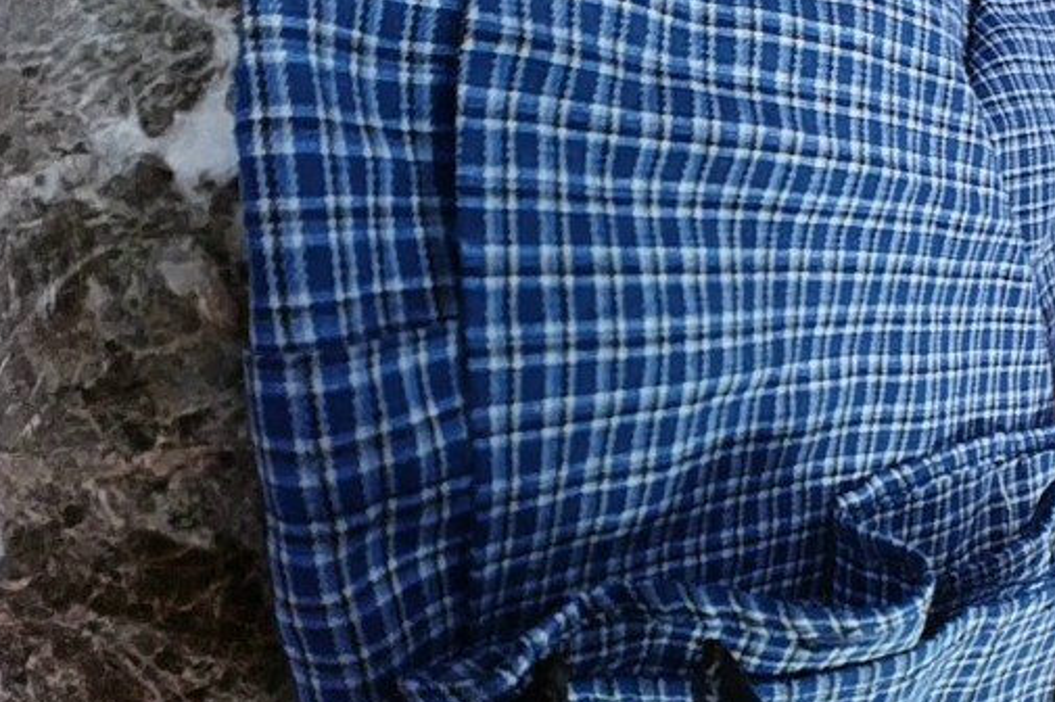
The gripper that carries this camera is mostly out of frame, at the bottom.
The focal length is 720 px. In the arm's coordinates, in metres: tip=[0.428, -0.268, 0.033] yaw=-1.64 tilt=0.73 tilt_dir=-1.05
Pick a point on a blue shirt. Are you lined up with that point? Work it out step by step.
Blue shirt: at (698, 214)
Spot straight below the gripper: (634, 679)
Gap right in the picture ≈ 0.017 m
Gap up in the picture ≈ 0.065 m
Picture right, in the arm's axes = (cos(yaw), sin(yaw)) = (cos(-1.64), sin(-1.64)) = (-0.069, -0.998)
Picture up, in the arm's axes = (-sin(yaw), cos(yaw)) = (0.998, -0.069)
Move = gap right × picture right + gap up × picture up = 0.017 × (-0.069, -0.998) + 0.065 × (0.998, -0.069) = (0.064, -0.021) m
Target = tip + move = (0.428, -0.268) + (0.064, -0.021) = (0.492, -0.289) m
Length of the move = √(0.064² + (-0.021)²) = 0.067 m
Lined up (within 0.02 m)? 0.067 ≥ 0.02, so no
